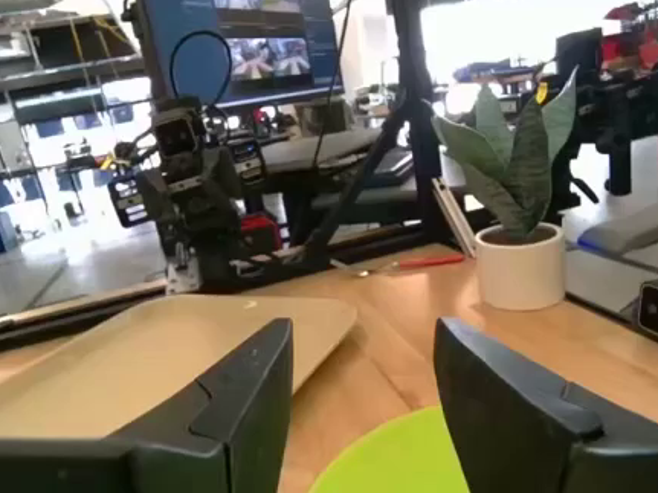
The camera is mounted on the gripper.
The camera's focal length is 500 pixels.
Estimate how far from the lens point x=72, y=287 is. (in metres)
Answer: 3.936 metres
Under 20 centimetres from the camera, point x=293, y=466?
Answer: No
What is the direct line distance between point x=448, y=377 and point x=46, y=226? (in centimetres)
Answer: 602.1 centimetres
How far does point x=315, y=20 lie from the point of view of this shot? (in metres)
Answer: 1.389 metres
